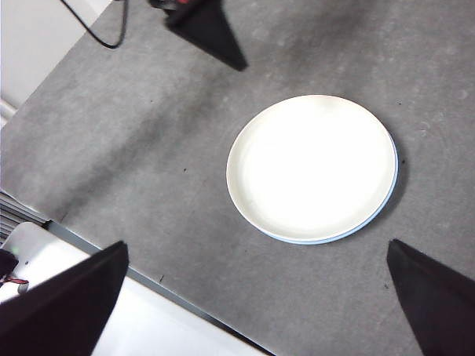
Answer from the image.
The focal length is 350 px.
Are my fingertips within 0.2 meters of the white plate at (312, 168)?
no
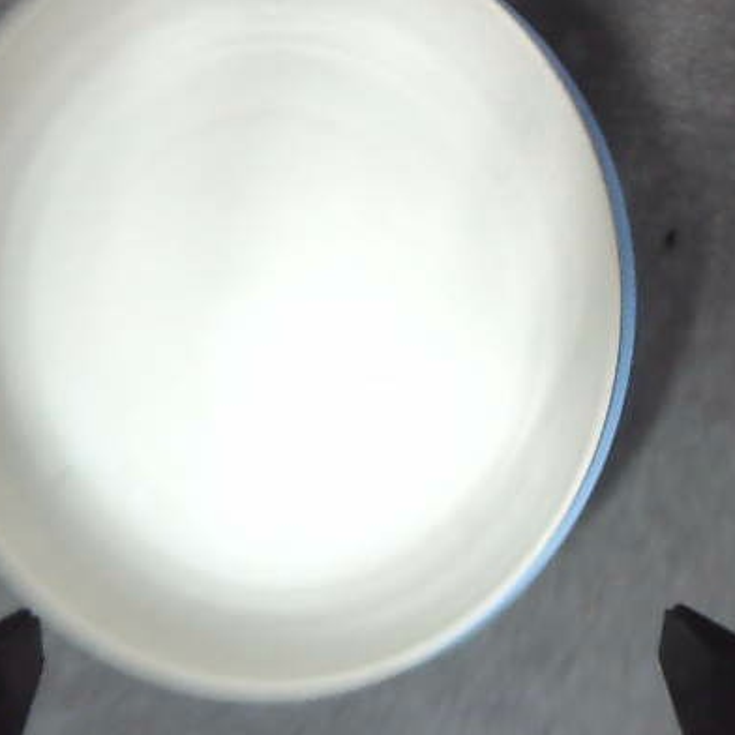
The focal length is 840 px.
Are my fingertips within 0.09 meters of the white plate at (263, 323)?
no
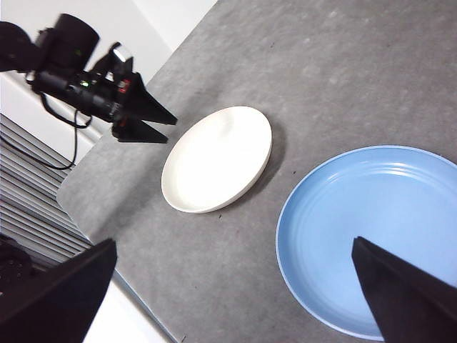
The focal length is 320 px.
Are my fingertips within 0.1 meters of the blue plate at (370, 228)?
no
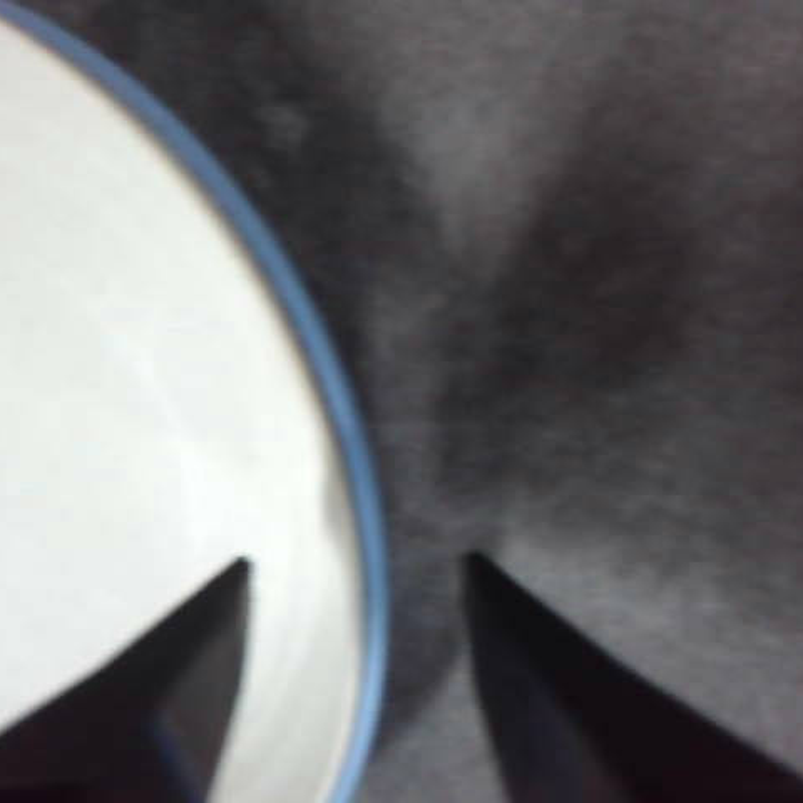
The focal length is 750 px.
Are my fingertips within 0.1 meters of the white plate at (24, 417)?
yes
